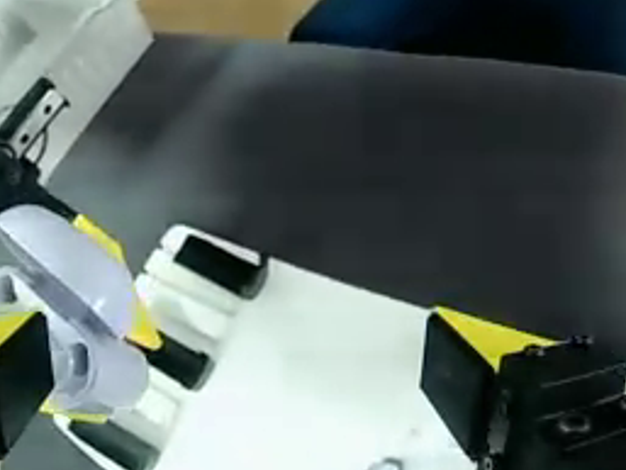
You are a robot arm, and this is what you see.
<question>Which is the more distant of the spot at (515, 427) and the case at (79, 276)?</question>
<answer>The case at (79, 276).</answer>
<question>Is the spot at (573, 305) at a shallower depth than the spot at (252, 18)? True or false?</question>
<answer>True.</answer>
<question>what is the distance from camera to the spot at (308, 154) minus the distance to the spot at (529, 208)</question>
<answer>7.2 cm.</answer>
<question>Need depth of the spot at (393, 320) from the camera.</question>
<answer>26.2 cm.</answer>
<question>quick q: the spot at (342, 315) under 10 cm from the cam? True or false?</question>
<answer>False.</answer>
